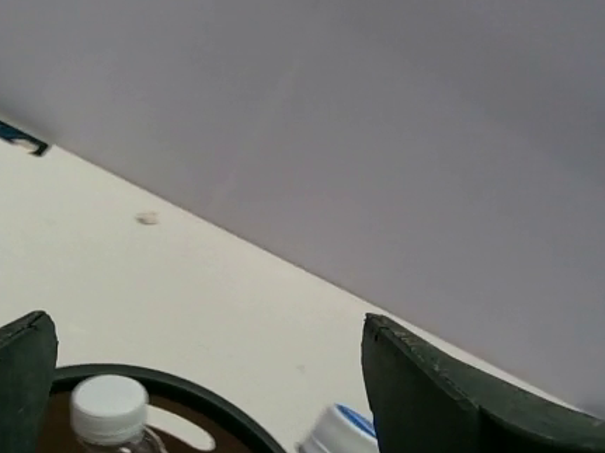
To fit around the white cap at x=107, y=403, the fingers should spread 3.3 centimeters.
